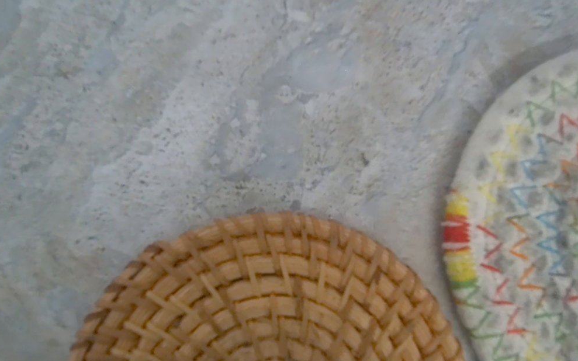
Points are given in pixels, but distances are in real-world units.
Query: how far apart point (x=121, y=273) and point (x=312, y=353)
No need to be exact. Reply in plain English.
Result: In the real scene, point (x=121, y=273) and point (x=312, y=353) are separated by 5 centimetres, point to point.
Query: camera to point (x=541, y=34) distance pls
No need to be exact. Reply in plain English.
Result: The estimated depth of point (x=541, y=34) from the camera is 12 centimetres.
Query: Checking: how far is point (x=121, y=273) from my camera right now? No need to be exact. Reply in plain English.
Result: In camera coordinates, point (x=121, y=273) has a depth of 10 centimetres.
